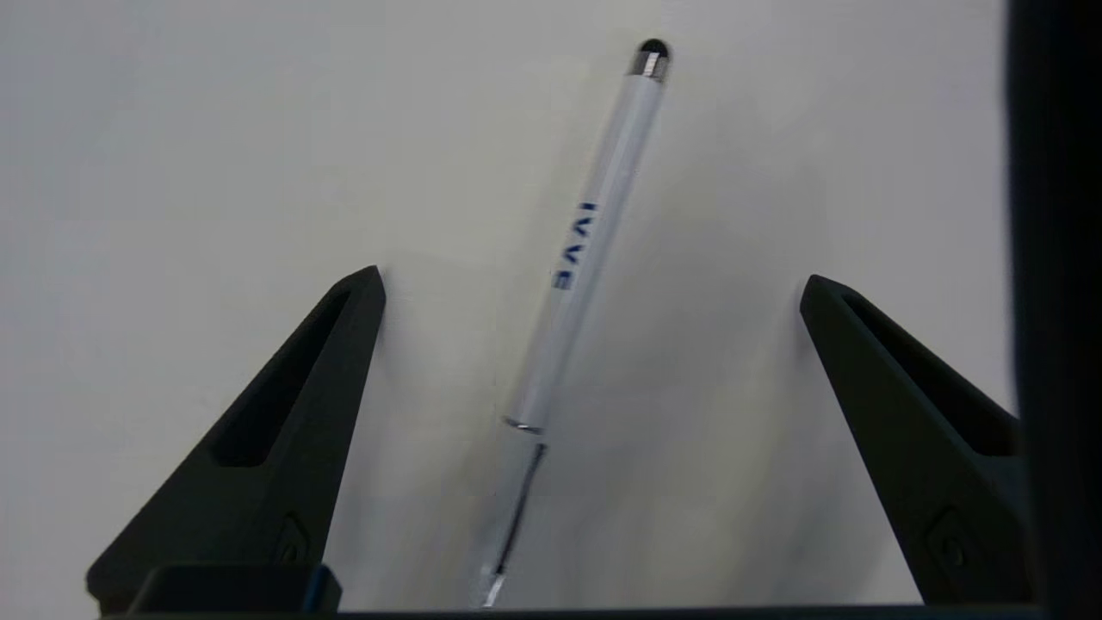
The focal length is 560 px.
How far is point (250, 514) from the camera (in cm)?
6.5
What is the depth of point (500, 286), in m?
0.116
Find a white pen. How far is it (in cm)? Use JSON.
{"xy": [575, 272], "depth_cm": 11.7}
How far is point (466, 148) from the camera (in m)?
0.116
